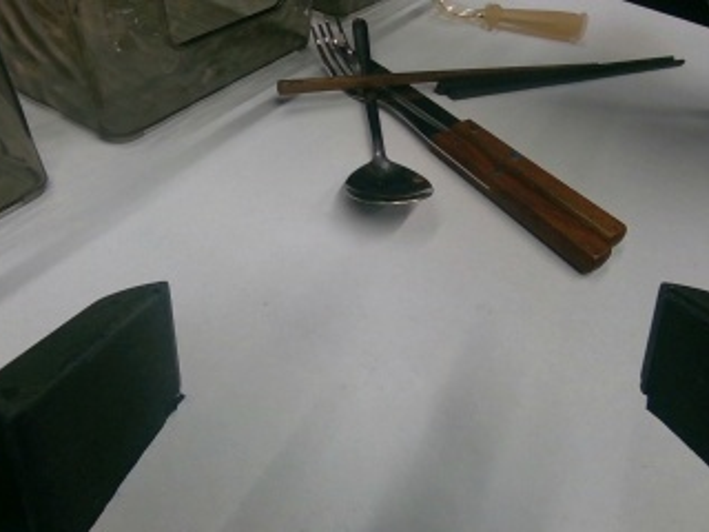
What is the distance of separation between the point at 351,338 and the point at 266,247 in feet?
0.160

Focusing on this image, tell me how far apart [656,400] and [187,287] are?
0.135m

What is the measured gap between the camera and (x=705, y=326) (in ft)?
0.247

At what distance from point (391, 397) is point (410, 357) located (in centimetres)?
1.6

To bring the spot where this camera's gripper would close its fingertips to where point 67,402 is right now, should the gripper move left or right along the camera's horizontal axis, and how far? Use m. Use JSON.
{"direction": "left", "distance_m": 0.047}

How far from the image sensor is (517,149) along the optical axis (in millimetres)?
250

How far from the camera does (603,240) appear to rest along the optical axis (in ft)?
0.631

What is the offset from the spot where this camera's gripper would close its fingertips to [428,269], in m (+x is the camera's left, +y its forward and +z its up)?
(-0.015, 0.070, 0.005)

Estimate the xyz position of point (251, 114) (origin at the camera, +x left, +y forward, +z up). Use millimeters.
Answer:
(51, 236, 75)

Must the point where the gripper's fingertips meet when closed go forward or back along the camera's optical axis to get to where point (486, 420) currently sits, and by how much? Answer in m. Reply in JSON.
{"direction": "forward", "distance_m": 0.031}

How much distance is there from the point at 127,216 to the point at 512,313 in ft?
0.481

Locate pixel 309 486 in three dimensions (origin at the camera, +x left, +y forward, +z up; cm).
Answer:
(1.2, 12.4, -5.7)

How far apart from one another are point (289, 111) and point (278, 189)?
0.062 metres

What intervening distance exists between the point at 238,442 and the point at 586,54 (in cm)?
37.3

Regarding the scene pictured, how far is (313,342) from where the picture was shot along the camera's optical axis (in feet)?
0.503

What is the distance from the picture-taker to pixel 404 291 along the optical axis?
17.3cm

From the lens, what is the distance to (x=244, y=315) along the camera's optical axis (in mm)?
156

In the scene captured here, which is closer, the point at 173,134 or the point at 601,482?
the point at 601,482

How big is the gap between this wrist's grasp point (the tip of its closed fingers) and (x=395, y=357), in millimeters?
47

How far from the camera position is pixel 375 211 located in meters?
0.201

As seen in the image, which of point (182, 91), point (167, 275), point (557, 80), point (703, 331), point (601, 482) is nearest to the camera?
point (703, 331)

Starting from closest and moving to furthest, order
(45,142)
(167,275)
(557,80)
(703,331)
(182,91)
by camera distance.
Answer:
(703,331)
(167,275)
(45,142)
(182,91)
(557,80)

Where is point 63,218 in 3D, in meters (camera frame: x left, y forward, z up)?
(0.105, 0.174, 0.017)

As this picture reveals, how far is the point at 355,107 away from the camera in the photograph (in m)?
0.255

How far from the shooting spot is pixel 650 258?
20.6 centimetres

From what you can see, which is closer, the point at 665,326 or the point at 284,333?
the point at 665,326

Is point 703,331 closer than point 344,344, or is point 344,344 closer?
point 703,331
